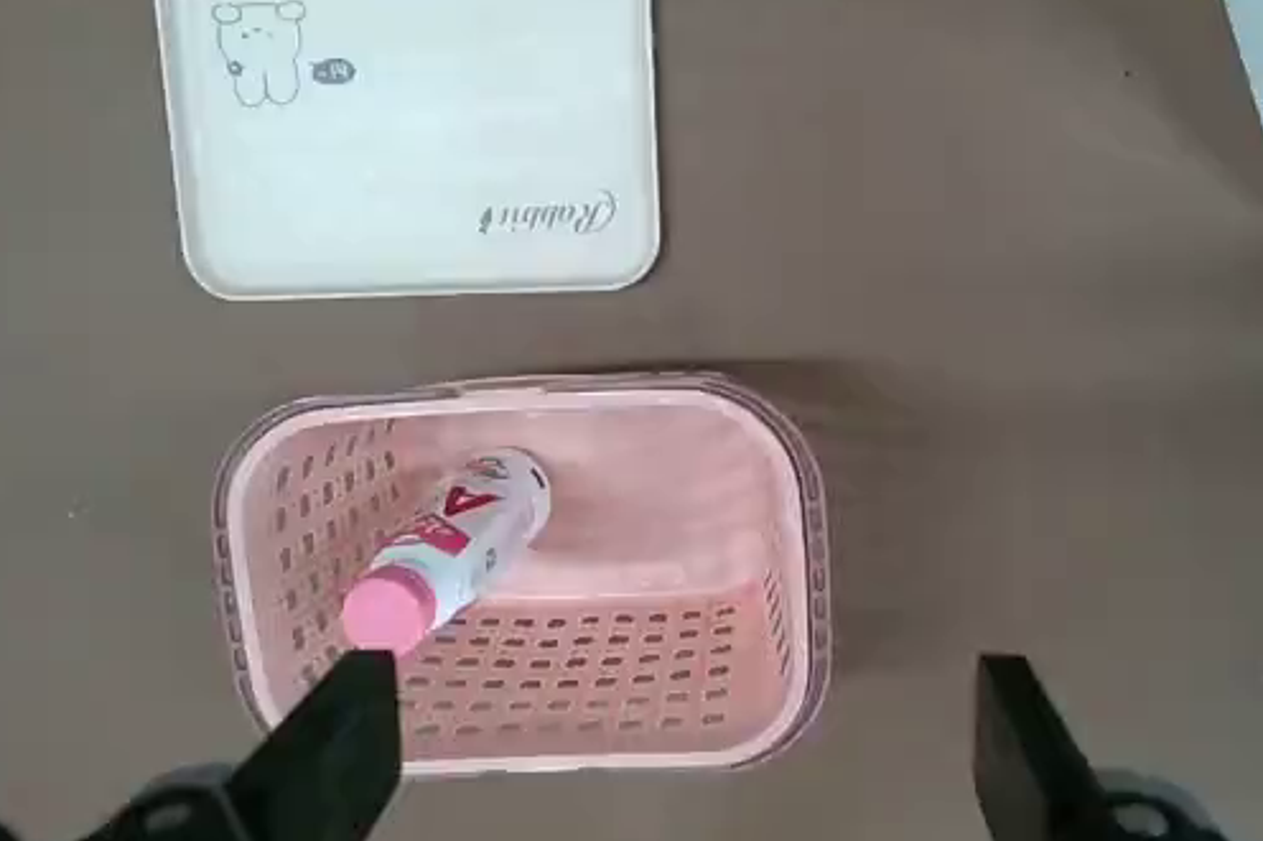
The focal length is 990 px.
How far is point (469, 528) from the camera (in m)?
0.52
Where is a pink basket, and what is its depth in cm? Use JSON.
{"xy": [798, 567], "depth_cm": 47.0}
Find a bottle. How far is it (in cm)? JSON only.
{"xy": [449, 549], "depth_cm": 49.6}
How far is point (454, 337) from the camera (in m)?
0.64
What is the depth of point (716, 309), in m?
0.63
